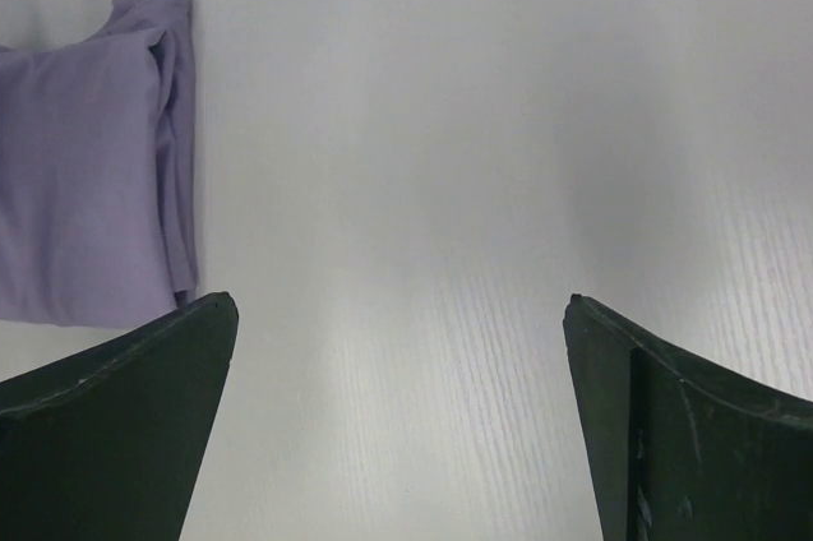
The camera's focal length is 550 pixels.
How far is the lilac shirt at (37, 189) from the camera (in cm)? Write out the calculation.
True size: about 21.5 cm
Opposite edges: (36, 52), (39, 323)
Size in the image = sqrt((39 - 36)^2 + (323 - 52)^2) = 271 px
Distance from the camera = focal length * true size / size in the image = 550 * 21.5 / 271 = 43.6 cm
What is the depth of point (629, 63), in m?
0.262
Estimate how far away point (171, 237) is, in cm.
38.8
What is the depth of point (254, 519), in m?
0.365
